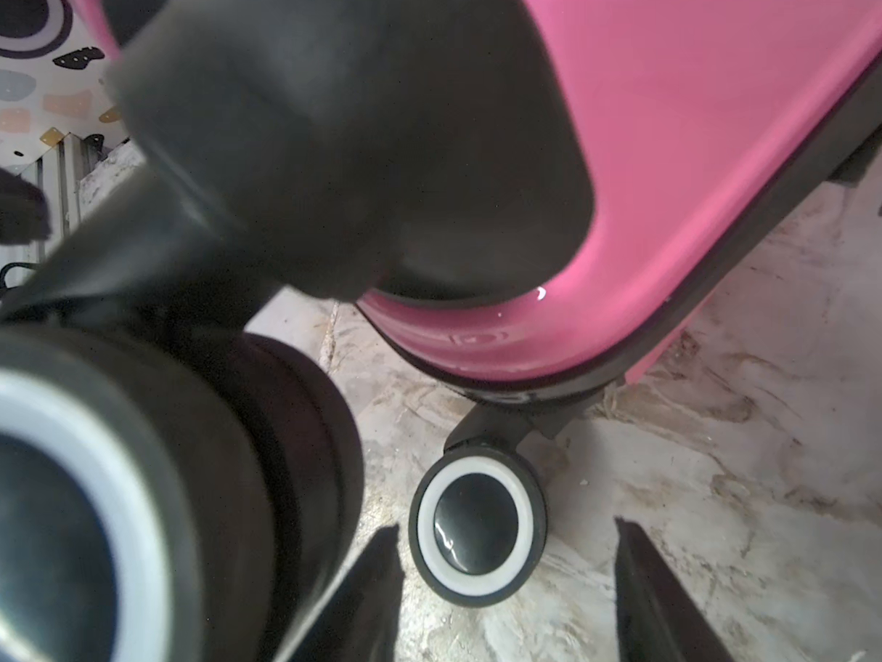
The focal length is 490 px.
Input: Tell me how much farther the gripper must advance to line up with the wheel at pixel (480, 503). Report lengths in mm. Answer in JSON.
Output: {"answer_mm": 65}
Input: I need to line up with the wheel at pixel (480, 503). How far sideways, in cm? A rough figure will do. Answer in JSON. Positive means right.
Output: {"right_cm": -1}
